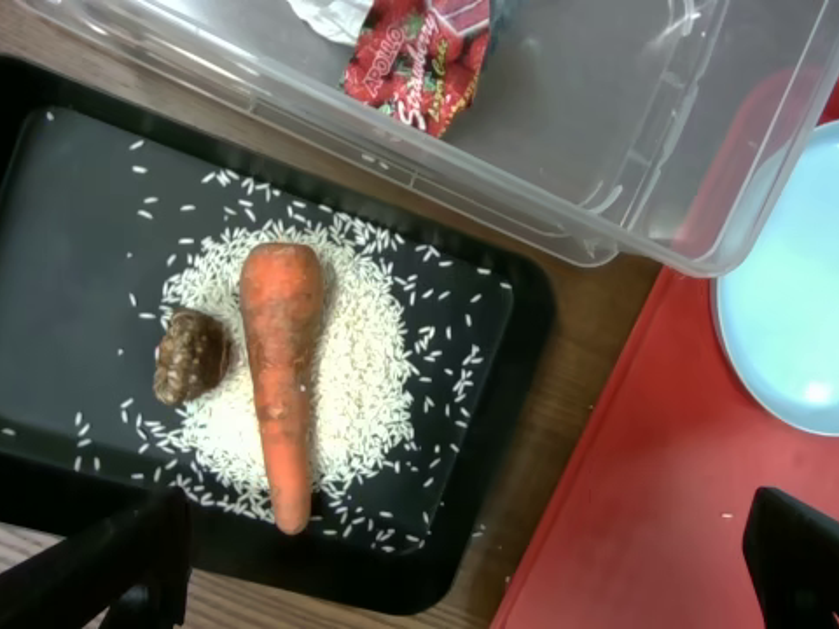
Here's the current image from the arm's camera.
Prompt: Find the carrot and give the pixel. Format: JSON
Response: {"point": [284, 374]}

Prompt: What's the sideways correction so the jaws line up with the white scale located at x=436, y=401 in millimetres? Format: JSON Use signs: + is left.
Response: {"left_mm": null}

Prompt: Does this frame include the black tray? Format: JSON
Response: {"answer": true}

